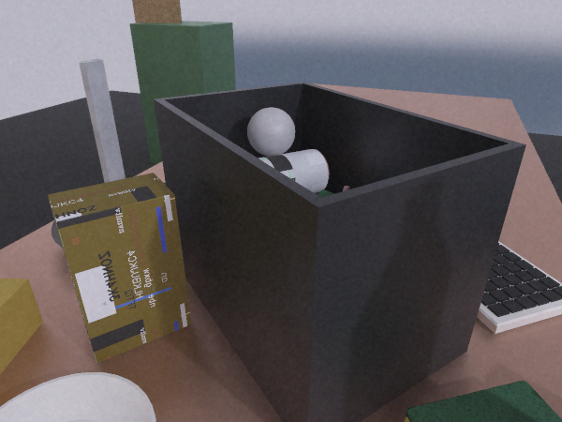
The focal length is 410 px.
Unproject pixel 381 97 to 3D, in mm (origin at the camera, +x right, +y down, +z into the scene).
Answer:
(361, -405, 1445)

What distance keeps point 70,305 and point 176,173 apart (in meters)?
0.203

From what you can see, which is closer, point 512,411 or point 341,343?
point 341,343

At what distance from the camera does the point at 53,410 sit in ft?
1.140

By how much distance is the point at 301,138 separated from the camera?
560mm

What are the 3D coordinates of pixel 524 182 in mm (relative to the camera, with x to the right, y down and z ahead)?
(477, -57, 790)

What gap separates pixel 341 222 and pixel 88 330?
0.921 ft

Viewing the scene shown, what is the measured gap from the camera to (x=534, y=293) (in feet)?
1.554

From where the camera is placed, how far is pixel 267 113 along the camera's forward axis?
1.481ft

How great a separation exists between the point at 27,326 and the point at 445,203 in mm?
424

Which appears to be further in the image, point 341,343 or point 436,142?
point 436,142

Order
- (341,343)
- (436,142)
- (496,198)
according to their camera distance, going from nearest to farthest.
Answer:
(341,343), (496,198), (436,142)

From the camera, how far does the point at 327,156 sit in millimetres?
520

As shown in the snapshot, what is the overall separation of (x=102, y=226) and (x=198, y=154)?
0.102 metres

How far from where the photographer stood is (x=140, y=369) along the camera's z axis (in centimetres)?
39.6

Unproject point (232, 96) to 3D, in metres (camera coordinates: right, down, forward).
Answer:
(-0.057, -0.136, 0.481)

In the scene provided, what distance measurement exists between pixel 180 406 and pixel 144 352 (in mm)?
79

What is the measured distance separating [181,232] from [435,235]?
0.298 meters

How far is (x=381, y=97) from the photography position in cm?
145.9

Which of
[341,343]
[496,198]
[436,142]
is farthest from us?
[436,142]

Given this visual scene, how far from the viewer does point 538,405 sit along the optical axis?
326mm

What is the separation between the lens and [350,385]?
31.4 centimetres
